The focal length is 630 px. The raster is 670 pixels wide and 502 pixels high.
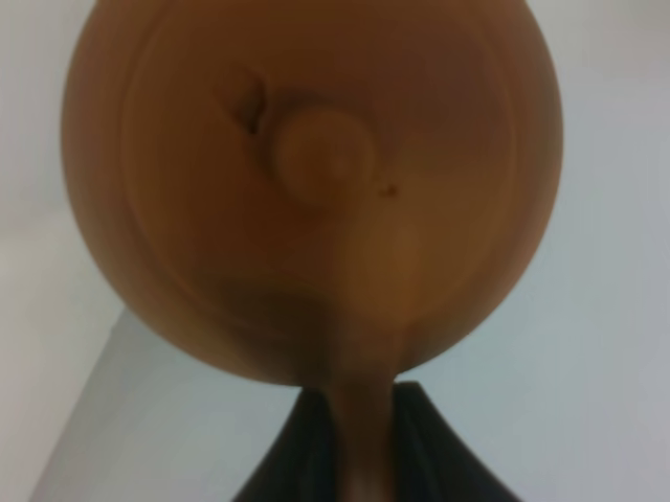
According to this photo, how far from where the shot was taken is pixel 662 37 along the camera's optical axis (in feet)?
0.716

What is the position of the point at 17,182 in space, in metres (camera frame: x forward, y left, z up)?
(0.206, 0.102, 0.023)

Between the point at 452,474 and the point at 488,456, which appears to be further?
the point at 488,456

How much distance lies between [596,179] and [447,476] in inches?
6.89

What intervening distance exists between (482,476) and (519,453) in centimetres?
19.4

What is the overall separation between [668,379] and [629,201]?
7.3cm

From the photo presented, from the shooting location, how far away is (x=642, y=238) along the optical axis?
9.19 inches

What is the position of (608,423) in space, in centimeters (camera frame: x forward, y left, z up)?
(25.4, -11.0, -6.7)

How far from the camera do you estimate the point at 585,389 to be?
25.2 centimetres

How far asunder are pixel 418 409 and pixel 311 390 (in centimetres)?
2.1

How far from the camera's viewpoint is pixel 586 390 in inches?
9.91

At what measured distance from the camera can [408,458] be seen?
0.303ft

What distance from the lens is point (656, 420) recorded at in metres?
0.252

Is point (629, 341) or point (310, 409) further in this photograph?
point (629, 341)

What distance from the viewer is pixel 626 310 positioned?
0.793ft

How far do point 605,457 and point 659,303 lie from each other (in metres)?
0.067

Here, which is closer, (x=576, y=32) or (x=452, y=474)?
(x=452, y=474)

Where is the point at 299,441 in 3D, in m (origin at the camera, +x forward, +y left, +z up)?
(0.094, 0.005, -0.028)

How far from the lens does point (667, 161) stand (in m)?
0.226

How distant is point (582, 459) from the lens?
0.851 feet
